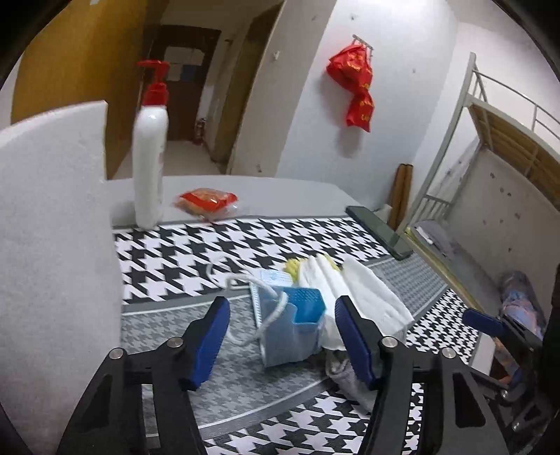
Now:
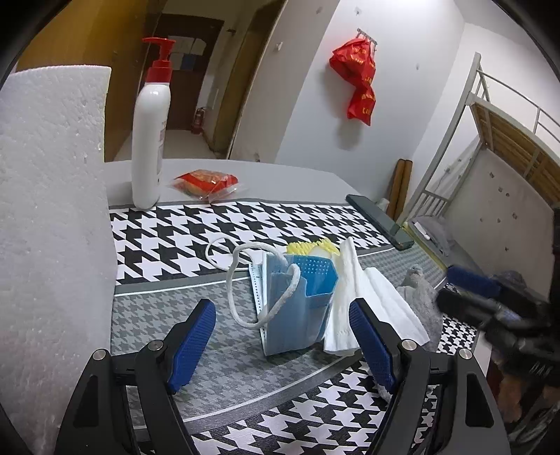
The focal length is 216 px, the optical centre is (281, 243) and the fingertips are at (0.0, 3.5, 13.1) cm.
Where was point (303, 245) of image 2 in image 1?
[301, 261]
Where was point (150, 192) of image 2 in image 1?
[153, 213]
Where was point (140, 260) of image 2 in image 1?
[145, 280]
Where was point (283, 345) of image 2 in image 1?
[281, 359]
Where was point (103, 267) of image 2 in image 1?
[110, 287]
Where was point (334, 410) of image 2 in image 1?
[330, 419]
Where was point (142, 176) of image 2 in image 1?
[144, 197]
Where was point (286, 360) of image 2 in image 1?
[284, 374]
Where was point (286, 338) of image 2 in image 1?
[282, 354]
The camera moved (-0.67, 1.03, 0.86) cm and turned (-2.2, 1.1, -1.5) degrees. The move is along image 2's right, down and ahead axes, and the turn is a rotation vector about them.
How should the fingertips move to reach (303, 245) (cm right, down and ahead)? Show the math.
Same point in image 1: (301, 261)
Lens distortion: small
Corrected for the turn = (301, 261) rotated by (2.2, -1.1, 1.5) degrees = (296, 253)
Parallax in y = 253 - 245 = 8 px, too small to triangulate
Depth: about 23.8 cm
Right of the camera = (x - centre x) * depth / focal length = (303 - 281) * 23.8 / 216 = 2.4 cm
Down from the camera = (y - centre y) * depth / focal length = (245 - 243) * 23.8 / 216 = 0.2 cm
Offset = (right, down, depth) - fingertips = (2.4, 0.2, 23.8) - (0.0, 3.5, 13.1) = (2.4, -3.3, 10.7) cm
Between the fingers? no
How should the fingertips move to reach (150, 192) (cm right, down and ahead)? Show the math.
Same point in image 1: (153, 213)
Lens distortion: too large to triangulate
Depth: about 20.9 cm
Right of the camera: about -15.0 cm
Down from the camera: about -5.8 cm
Offset = (right, down, depth) - fingertips = (-15.0, -5.8, 20.9) - (0.0, 3.5, 13.1) = (-15.0, -9.3, 7.8) cm
Between the fingers? no
